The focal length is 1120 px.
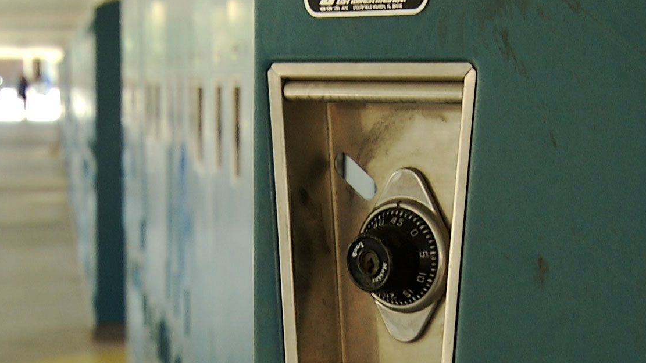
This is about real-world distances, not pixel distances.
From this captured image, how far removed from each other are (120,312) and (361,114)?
22.1 feet

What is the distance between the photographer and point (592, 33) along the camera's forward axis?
1.42 m

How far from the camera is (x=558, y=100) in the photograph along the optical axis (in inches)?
56.7

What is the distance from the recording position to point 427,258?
5.16ft

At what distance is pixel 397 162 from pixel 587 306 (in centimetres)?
35

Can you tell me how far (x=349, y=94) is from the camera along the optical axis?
1.56m

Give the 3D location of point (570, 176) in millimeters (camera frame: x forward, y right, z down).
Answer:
(1445, 319, -6)

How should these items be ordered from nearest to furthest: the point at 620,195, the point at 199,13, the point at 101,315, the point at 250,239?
the point at 620,195 → the point at 250,239 → the point at 199,13 → the point at 101,315

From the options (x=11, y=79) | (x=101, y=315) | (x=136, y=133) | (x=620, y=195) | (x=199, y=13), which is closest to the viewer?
(x=620, y=195)

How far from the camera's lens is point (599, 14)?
142 centimetres

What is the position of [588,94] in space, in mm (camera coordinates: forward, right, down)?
(1429, 337, -111)

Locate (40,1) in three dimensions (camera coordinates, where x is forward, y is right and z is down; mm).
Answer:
(10985, -2774, -1769)

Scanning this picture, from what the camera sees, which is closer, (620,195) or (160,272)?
(620,195)

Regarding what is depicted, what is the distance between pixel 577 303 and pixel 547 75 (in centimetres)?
30

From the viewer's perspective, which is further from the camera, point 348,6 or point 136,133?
point 136,133

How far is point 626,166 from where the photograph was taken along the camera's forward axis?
4.66ft

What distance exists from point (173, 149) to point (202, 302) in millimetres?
688

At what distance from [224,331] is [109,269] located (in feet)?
18.8

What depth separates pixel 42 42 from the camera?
971 inches

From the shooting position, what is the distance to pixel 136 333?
4.91 m

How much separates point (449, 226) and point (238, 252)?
91 cm

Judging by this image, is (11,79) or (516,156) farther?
(11,79)

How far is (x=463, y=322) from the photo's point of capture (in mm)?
1515
